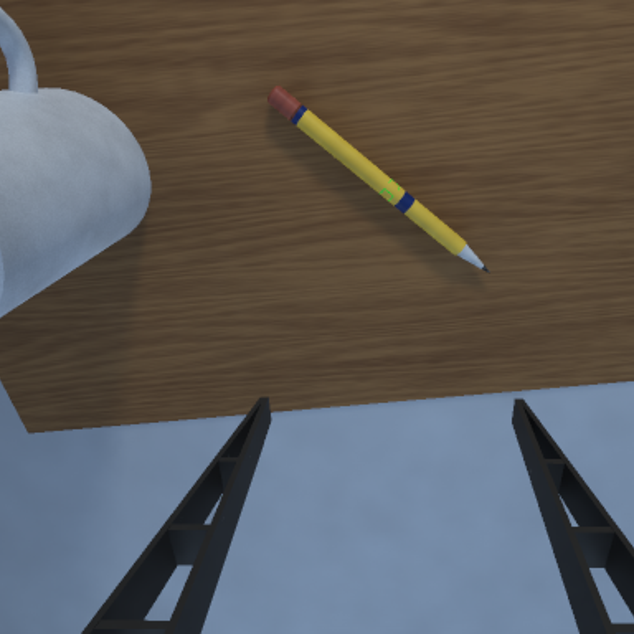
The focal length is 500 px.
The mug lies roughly 15.0 cm from the fingertips.
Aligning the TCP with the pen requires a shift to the left.
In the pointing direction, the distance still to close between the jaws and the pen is 13.1 cm.
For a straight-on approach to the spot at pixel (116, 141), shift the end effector 13.0 cm left and 6.6 cm up.
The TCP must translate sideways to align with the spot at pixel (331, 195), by 3.3 cm left.
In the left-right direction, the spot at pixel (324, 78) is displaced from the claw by 3.3 cm left.
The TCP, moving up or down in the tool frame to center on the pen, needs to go 4.9 cm up.
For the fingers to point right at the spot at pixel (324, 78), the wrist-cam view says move up.
